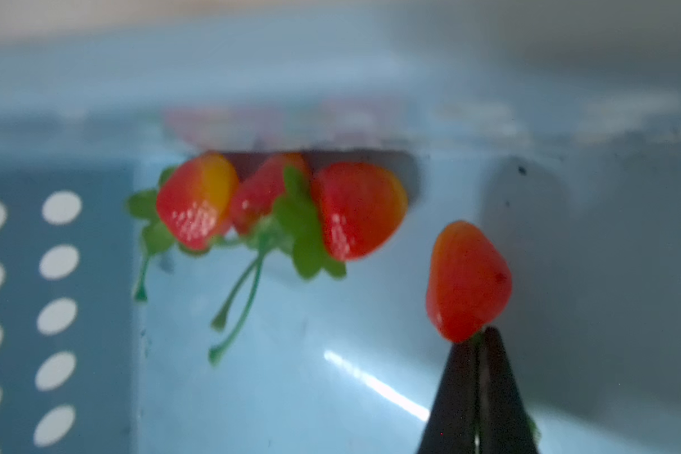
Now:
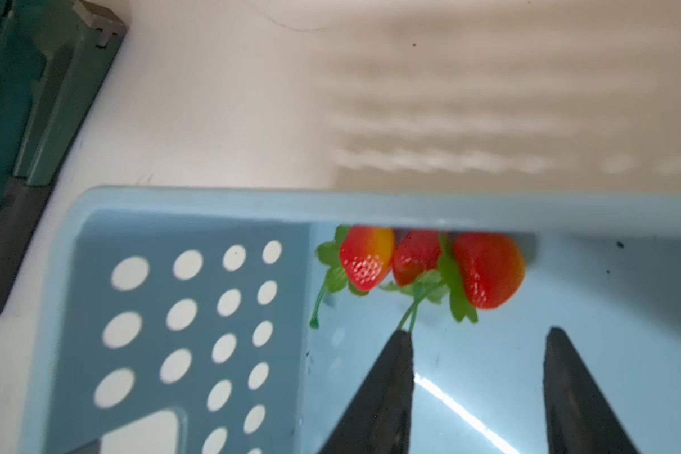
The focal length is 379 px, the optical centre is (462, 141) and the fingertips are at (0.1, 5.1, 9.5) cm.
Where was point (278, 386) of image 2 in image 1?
[97, 379]
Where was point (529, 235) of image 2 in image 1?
[409, 163]
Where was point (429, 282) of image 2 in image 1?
[275, 230]
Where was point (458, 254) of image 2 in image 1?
[314, 193]
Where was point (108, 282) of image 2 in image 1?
out of view
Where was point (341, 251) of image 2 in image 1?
[158, 200]
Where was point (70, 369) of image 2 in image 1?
out of view
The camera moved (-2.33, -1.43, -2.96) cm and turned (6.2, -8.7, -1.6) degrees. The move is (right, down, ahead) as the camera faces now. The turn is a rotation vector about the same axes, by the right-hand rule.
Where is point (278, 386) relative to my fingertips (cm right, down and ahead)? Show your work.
In image 1: (97, 379)
Lens distortion: small
Without the rotation = (97, 379) rotated by (-6.2, 8.7, 1.6) degrees = (168, 396)
Parallax in x = 168 − 278 = -110 px
Pixels from centre = 168 − 462 = -294 px
Depth = (focal length × move right − pixels from centre × move ahead) / parallax = (379 × (-2.33) − (-294) × (-2.96)) / (-110) = (-883.07 − 870.24) / (-110) = -1753.31 / (-110) = 15.9 cm
Right of the camera ≈ -7.8 cm
Down from the camera ≈ 9.6 cm
From the fingertips = (right, down, depth) − fingertips = (-7.8, 9.6, 15.9) − (0.1, 5.1, 9.5) = (-7.9, 4.5, 6.4) cm
Between the fingers? no
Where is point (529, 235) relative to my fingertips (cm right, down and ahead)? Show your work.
In image 1: (409, 163)
Lens distortion: small
Without the rotation = (409, 163) rotated by (-6.2, 8.7, 1.6) degrees = (465, 204)
Parallax in x = 465 − 529 = -64 px
Pixels from centre = 465 − 462 = 3 px
Depth = (focal length × move right − pixels from centre × move ahead) / parallax = (379 × (-2.33) − 3 × (-2.96)) / (-64) = (-883.07 − (-8.88)) / (-64) = -874.19 / (-64) = 13.7 cm
Right of the camera ≈ 2.4 cm
Down from the camera ≈ 3.2 cm
From the fingertips = (right, down, depth) − fingertips = (2.4, 3.2, 13.7) − (0.1, 5.1, 9.5) = (2.3, -1.9, 4.2) cm
Between the fingers? no
